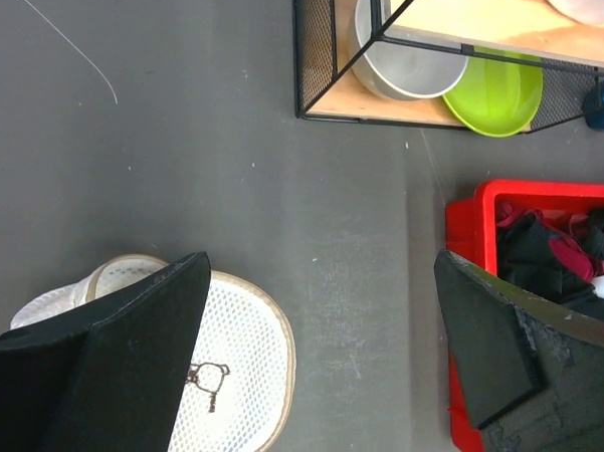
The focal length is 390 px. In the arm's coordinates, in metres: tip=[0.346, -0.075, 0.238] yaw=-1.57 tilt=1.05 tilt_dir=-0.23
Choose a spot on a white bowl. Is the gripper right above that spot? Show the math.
White bowl: pixel (400, 72)
Spot straight below the gripper: (236, 264)
Offset right in the image ≈ 0.151 m
Offset up in the image ≈ 0.189 m
Image right, in the arm's axes = (cos(yaw), sin(yaw)) = (cos(-1.57), sin(-1.57)) = (0.001, -1.000)
Image up, in the arm's axes = (-sin(yaw), cos(yaw)) = (1.000, 0.001)
Move = offset right × image right + offset up × image up = 0.151 × (0.001, -1.000) + 0.189 × (1.000, 0.001) = (0.189, -0.151) m
Target = tip + move = (0.346, -0.075) + (0.189, -0.151) = (0.535, -0.226) m
Length of the move = √(0.189² + (-0.151)²) = 0.242 m
Lined up (within 0.02 m)? 0.242 ≥ 0.02, so no
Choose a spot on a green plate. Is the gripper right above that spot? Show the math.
Green plate: pixel (496, 95)
Spot straight below the gripper: (236, 264)
Offset right in the image ≈ 0.288 m
Offset up in the image ≈ 0.191 m
Image right, in the arm's axes = (cos(yaw), sin(yaw)) = (cos(-1.57), sin(-1.57)) = (0.001, -1.000)
Image up, in the arm's axes = (-sin(yaw), cos(yaw)) = (1.000, 0.001)
Move = offset right × image right + offset up × image up = 0.288 × (0.001, -1.000) + 0.191 × (1.000, 0.001) = (0.191, -0.288) m
Target = tip + move = (0.346, -0.075) + (0.191, -0.288) = (0.537, -0.363) m
Length of the move = √(0.191² + (-0.288)²) = 0.346 m
Lined up (within 0.02 m)? 0.346 ≥ 0.02, so no
